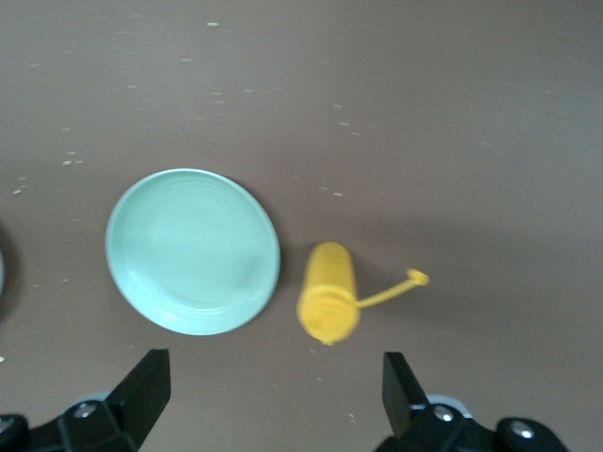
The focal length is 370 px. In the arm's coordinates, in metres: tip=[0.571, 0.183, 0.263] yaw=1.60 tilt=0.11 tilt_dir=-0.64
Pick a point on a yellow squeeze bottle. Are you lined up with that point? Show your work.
Yellow squeeze bottle: pixel (330, 306)
Going straight down, the gripper lands at: (308, 232)
Error right in the image ≈ 0.024 m
Error up in the image ≈ -0.028 m
Image right, in the arm's axes = (cos(yaw), sin(yaw)) = (cos(1.60), sin(1.60)) = (-0.029, 1.000)
Image up, in the arm's axes = (-sin(yaw), cos(yaw)) = (-1.000, -0.029)
Move = error right · image right + error up · image up = 0.024 · (-0.029, 1.000) + (-0.028) · (-1.000, -0.029) = (0.027, 0.025) m
Goal = tip + move = (0.571, 0.183) + (0.027, 0.025) = (0.598, 0.208) m
Length of the move = √(0.027² + 0.025²) = 0.037 m
Lined up (within 0.02 m)? 0.037 ≥ 0.02, so no
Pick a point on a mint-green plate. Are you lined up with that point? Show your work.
Mint-green plate: pixel (193, 258)
Going straight down, the gripper lands at: (308, 232)
Error right in the image ≈ -0.138 m
Error up in the image ≈ -0.030 m
Image right, in the arm's axes = (cos(yaw), sin(yaw)) = (cos(1.60), sin(1.60)) = (-0.029, 1.000)
Image up, in the arm's axes = (-sin(yaw), cos(yaw)) = (-1.000, -0.029)
Move = error right · image right + error up · image up = -0.138 · (-0.029, 1.000) + (-0.030) · (-1.000, -0.029) = (0.034, -0.137) m
Goal = tip + move = (0.571, 0.183) + (0.034, -0.137) = (0.605, 0.046) m
Length of the move = √(0.034² + (-0.137)²) = 0.141 m
Lined up (within 0.02 m)? 0.141 ≥ 0.02, so no
